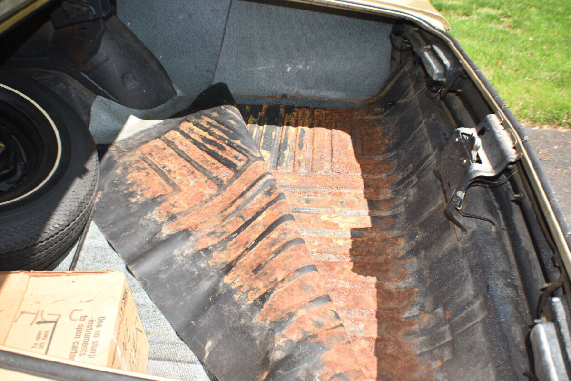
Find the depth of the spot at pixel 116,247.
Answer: Around 101.4 centimeters.
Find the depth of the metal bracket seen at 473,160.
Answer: Around 87.8 centimeters.
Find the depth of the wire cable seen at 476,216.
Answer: Around 91.5 centimeters.
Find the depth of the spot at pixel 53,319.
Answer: Around 76.3 centimeters.
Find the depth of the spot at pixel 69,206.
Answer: Around 97.9 centimeters.
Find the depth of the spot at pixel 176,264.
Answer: Around 98.9 centimeters.
